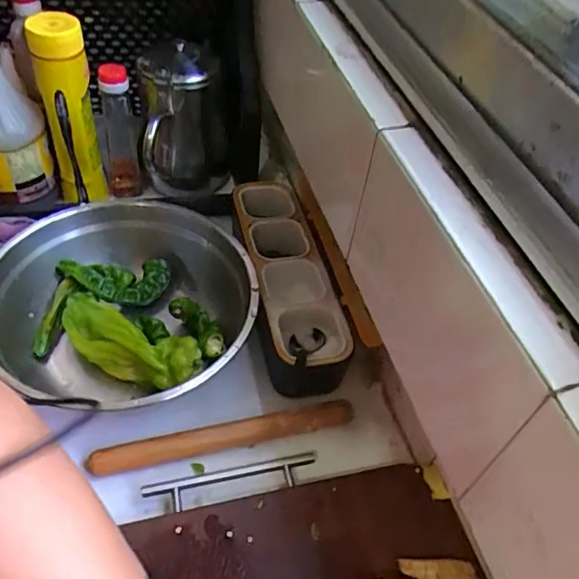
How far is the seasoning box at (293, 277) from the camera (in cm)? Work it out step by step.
Endpoints: (269, 181), (322, 394)
Actual size: about 23.6 cm
Size in pixels = sqrt((322 - 269)^2 + (394 - 181)^2) = 219 px
Focal length: about 550 px
Distance from the camera = focal length * actual size / size in pixels = 550 * 23.6 / 219 = 59.3 cm
